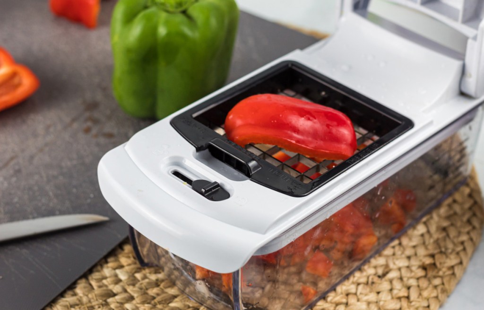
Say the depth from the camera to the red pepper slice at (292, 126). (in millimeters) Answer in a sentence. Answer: In this image, the depth of the red pepper slice at (292, 126) is roughly 543 mm.
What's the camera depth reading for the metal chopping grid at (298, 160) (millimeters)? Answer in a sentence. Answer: The camera depth at the metal chopping grid at (298, 160) is 556 mm.
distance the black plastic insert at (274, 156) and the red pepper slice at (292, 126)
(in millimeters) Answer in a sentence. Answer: The segment joining the black plastic insert at (274, 156) and the red pepper slice at (292, 126) has a length of 26 mm.
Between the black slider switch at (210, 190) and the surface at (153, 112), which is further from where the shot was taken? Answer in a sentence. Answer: Measured from the camera, the farther of the surface at (153, 112) and the black slider switch at (210, 190) is the surface at (153, 112).
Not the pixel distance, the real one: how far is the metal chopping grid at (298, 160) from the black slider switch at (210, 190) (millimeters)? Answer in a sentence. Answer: As the crow flies, the metal chopping grid at (298, 160) to the black slider switch at (210, 190) is 69 mm.
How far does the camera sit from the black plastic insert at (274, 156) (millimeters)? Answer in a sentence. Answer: Judging by eye, the black plastic insert at (274, 156) is 561 mm from the camera.
